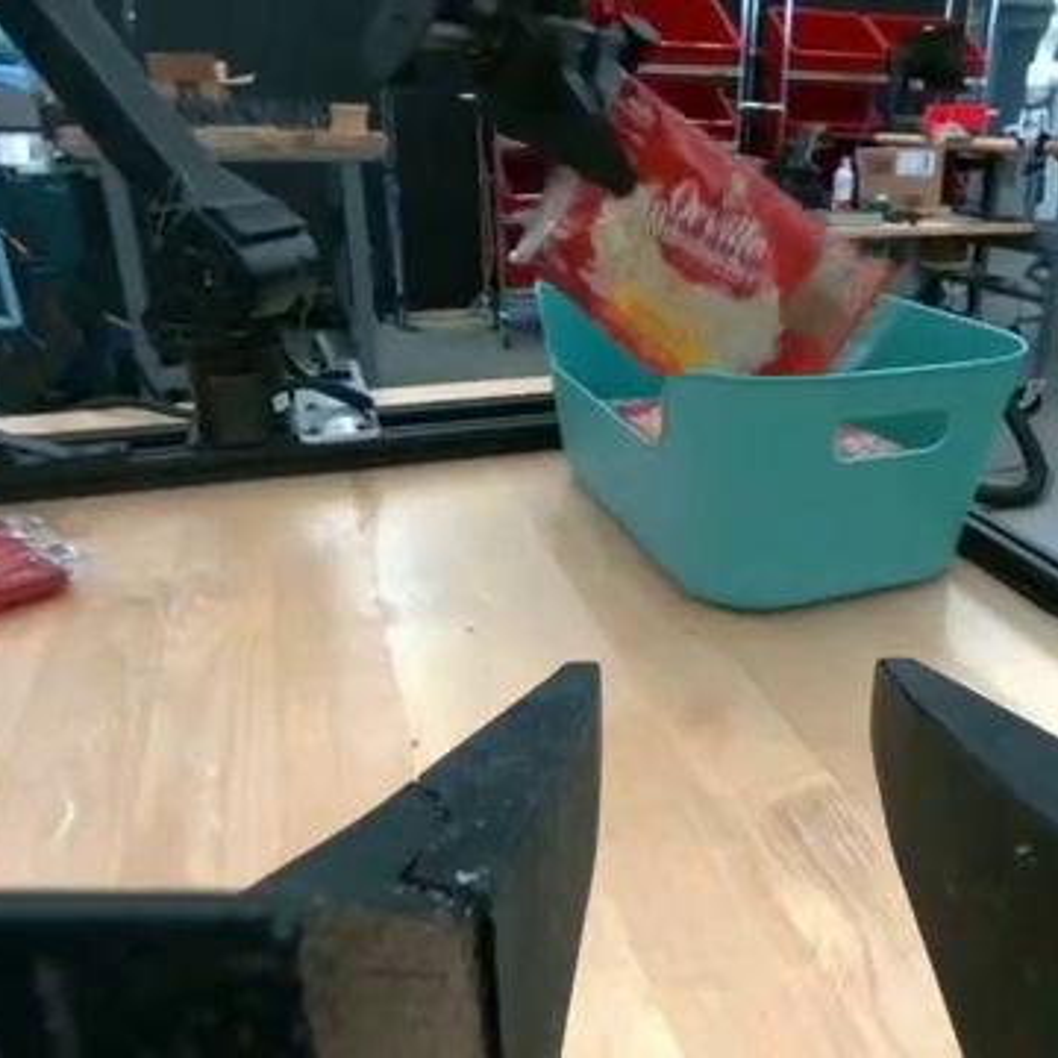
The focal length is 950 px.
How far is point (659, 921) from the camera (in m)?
0.278
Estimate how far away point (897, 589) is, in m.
0.473
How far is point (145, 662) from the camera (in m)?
0.398
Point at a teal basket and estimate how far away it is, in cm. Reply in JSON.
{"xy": [777, 527], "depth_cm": 42.3}
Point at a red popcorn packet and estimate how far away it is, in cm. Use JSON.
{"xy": [700, 265], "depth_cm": 44.2}
